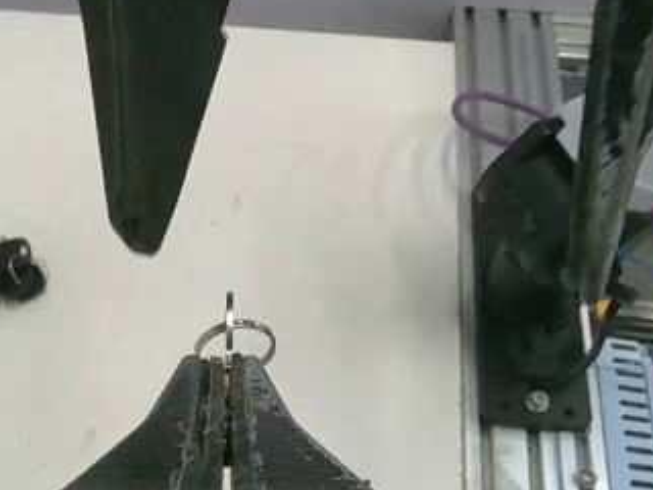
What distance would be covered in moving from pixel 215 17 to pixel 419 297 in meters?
0.43

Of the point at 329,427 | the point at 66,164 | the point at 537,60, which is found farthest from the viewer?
the point at 537,60

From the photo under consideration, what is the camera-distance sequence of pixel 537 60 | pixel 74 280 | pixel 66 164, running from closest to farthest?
1. pixel 74 280
2. pixel 66 164
3. pixel 537 60

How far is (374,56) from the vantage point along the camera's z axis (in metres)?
0.72

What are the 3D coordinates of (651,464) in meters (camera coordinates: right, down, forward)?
(0.203, 0.138, 0.523)

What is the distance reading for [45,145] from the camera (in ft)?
2.07

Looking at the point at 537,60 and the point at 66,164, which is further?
the point at 537,60

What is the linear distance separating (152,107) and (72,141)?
1.716 feet

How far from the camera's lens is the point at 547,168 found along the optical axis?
0.47m

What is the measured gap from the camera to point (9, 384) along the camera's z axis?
0.51 meters

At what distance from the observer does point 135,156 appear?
14.2 centimetres

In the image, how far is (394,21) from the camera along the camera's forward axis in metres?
0.78

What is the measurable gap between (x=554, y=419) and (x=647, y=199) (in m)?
0.16

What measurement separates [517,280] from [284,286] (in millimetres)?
158

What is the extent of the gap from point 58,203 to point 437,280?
0.955 ft

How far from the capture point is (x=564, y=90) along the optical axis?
71.6 centimetres

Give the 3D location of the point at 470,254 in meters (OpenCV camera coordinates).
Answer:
(0.103, 0.007, 0.603)

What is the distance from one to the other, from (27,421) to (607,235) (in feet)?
1.50

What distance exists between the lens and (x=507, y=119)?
685mm

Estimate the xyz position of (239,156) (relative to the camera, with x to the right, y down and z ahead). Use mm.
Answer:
(-70, -71, 641)

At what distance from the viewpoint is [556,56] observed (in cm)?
73.5
